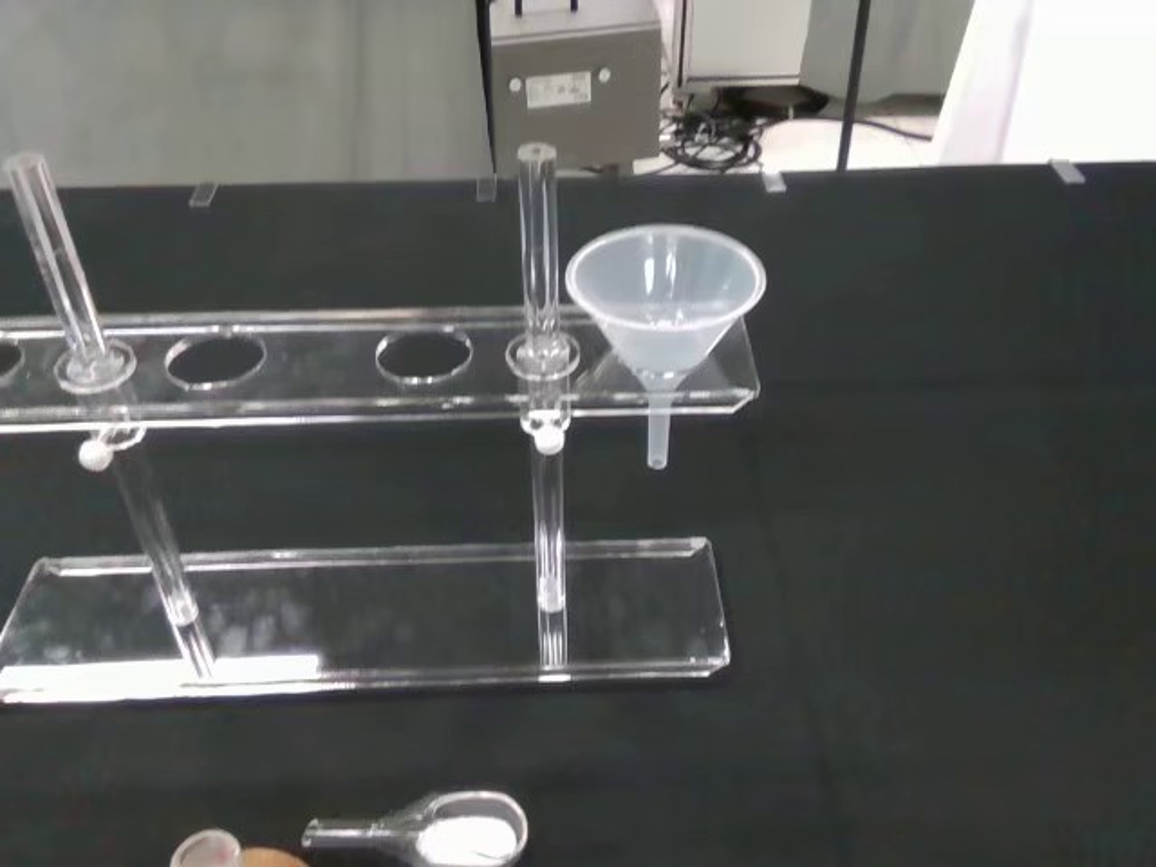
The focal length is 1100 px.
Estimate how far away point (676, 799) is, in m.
0.550
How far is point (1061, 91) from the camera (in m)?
1.588
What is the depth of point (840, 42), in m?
2.403
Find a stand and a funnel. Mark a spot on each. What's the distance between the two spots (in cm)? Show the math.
Stand: at (539, 273), depth ~ 49.0 cm
Funnel: at (665, 304), depth ~ 53.3 cm
Gap in the image plane ~ 6.0 cm
Depth gap = 53.3 - 49.0 = 4.3 cm
Total distance = sqrt(gap in the image plane**2 + depth gap**2) = sqrt(6.0**2 + 4.3**2) = 7.4 cm
